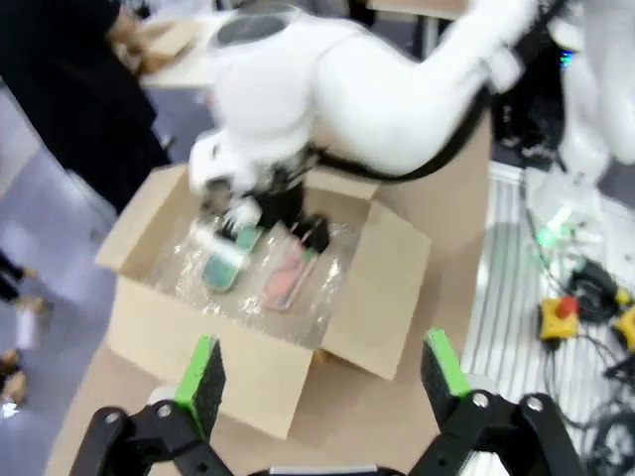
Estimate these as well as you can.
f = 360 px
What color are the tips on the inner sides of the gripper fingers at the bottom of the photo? Bright green
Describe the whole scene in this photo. A white robot arm reaches into an open cardboard box that holds a pink pack and a greenish item on clear plastic wrapping. Two black gripper fingers show at the bottom edge, and a person in dark clothing stands at the upper left. On the right are cables and yellow control boxes, one with a red button, near a ridged white surface.
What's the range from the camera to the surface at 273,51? around 10.1 in
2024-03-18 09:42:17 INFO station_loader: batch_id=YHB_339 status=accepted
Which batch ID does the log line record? YHB_339
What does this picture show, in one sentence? A white robot arm is reaching into an open cardboard box with a few packaged items inside, seen from above another gripper.
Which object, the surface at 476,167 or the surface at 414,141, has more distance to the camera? the surface at 476,167
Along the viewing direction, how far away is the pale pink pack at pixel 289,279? around 23.5 in
